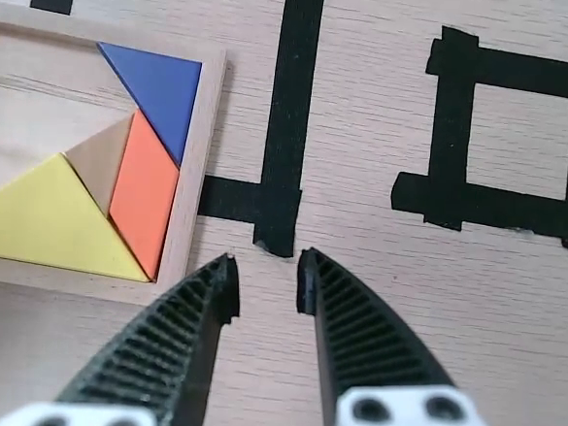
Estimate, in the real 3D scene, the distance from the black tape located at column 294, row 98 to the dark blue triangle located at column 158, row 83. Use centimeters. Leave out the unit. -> 6.3
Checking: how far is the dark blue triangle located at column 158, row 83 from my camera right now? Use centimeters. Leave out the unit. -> 19.9
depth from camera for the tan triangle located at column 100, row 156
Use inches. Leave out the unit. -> 7.5
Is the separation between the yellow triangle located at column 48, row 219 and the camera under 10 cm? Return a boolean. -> False
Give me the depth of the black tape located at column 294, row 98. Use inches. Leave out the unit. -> 8.3
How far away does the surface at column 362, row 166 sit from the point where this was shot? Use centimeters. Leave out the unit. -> 21.1
